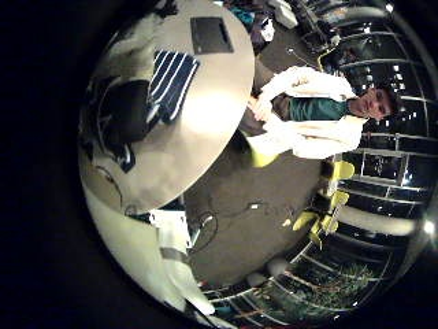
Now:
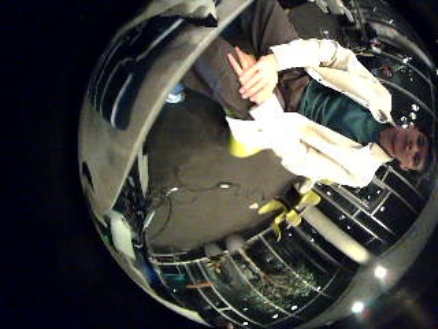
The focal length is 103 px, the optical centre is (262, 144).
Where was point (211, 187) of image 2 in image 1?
[243, 209]
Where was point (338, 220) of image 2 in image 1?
[374, 208]
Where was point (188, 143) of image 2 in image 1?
[216, 172]
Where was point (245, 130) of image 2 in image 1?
[262, 142]
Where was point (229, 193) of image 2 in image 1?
[260, 214]
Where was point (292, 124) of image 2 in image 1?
[289, 127]
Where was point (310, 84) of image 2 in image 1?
[291, 100]
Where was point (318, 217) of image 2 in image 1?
[353, 214]
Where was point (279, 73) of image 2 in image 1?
[271, 101]
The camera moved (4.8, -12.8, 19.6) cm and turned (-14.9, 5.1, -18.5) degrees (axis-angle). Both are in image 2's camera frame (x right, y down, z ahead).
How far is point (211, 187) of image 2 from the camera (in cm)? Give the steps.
Match in image 1: (243, 209)
Lens distortion: too large to triangulate
Estimated depth: about 108.3 cm
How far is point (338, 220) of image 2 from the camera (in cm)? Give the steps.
Match in image 1: (374, 208)
Lens distortion: too large to triangulate
Estimated depth: about 335.2 cm
